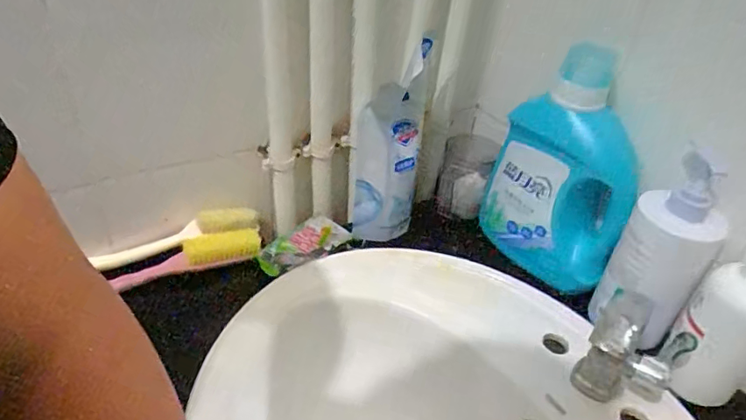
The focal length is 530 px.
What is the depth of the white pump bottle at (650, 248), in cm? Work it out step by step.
Edges: (695, 147), (593, 322)
Physical size: about 21.1 cm
Size in pixels = sqrt((695 - 593)^2 + (322 - 147)^2) = 203 px
Depth = focal length * physical size / size in pixels = 530 * 21.1 / 203 = 55.1 cm
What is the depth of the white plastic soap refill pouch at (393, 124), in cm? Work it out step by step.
Edges: (424, 33), (397, 237)
Physical size: about 25.9 cm
Size in pixels = sqrt((424 - 397)^2 + (237 - 33)^2) = 206 px
Depth = focal length * physical size / size in pixels = 530 * 25.9 / 206 = 66.6 cm
